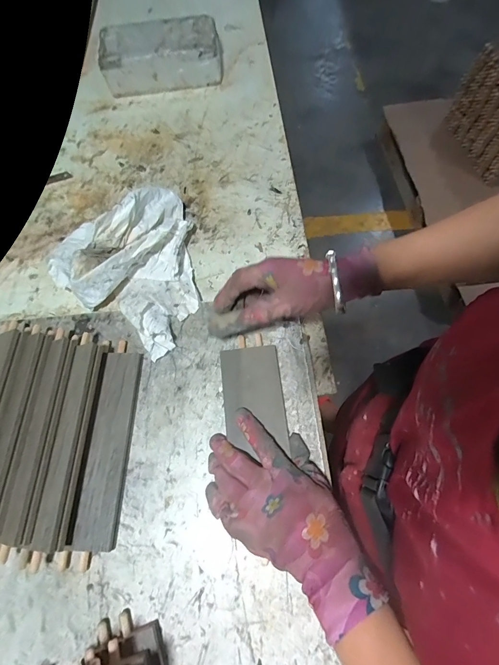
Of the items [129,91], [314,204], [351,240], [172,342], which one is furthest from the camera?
[314,204]

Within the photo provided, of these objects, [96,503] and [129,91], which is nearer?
[96,503]

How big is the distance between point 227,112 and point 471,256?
523 mm

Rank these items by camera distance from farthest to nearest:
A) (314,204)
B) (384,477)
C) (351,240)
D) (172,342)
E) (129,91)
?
(314,204)
(351,240)
(129,91)
(172,342)
(384,477)

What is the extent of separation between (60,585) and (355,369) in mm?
1448

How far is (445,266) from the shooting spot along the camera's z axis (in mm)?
311

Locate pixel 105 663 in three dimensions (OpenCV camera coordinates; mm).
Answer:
(-123, 283, 287)

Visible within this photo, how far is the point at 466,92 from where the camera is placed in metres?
1.47

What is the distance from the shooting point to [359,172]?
5.950 feet

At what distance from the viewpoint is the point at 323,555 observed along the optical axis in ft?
0.92

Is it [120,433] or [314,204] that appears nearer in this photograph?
[120,433]

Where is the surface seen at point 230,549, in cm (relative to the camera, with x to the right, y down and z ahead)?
(-1.9, 21.8, 33.8)

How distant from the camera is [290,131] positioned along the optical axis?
6.730 feet

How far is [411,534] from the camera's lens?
204 mm

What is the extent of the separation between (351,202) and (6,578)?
1895 mm

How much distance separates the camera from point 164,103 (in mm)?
641

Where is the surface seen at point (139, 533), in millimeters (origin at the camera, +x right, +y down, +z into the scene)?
(-113, 206, 346)

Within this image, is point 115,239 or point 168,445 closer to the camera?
point 168,445

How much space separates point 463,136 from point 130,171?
1.62m

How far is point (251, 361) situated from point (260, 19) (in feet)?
2.60

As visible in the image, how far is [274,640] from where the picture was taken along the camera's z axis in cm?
31.1

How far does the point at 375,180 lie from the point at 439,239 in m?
1.70

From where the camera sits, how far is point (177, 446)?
1.233 feet
